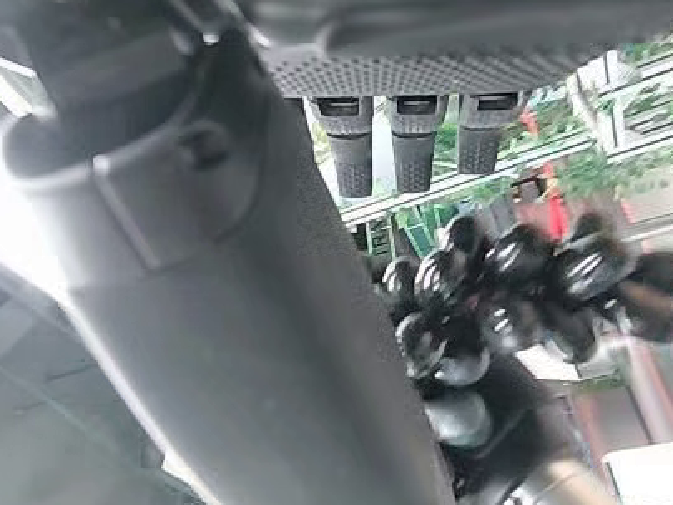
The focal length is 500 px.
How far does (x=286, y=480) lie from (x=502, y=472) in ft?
0.59

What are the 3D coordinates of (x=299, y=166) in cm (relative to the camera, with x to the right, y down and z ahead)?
(-0.8, -1.8, 10.2)

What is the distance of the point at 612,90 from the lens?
97.9 centimetres

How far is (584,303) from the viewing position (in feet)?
0.63

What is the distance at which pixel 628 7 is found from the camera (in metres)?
0.07

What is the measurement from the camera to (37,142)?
0.09m

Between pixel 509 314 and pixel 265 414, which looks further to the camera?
pixel 509 314

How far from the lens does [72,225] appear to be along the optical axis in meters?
0.09

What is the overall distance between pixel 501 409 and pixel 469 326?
7.6 centimetres

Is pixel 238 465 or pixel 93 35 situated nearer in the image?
pixel 93 35

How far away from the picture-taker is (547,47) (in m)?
0.08

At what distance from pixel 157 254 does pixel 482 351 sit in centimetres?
15.5

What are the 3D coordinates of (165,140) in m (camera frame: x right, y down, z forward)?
(-0.028, -0.019, 0.083)

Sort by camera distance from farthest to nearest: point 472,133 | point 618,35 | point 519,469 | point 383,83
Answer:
point 519,469
point 472,133
point 383,83
point 618,35

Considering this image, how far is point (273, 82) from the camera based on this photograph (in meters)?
0.10

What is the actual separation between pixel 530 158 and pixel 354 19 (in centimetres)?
127.6

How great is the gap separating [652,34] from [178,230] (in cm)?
8.5

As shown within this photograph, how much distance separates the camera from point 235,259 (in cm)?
9.8

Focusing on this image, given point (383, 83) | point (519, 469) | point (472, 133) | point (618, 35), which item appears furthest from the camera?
point (519, 469)

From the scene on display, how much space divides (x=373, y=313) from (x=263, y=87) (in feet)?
0.19

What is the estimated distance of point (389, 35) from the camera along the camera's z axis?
8.0cm

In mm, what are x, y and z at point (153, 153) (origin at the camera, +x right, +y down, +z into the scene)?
(-30, -16, 84)

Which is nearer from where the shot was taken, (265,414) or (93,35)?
(93,35)
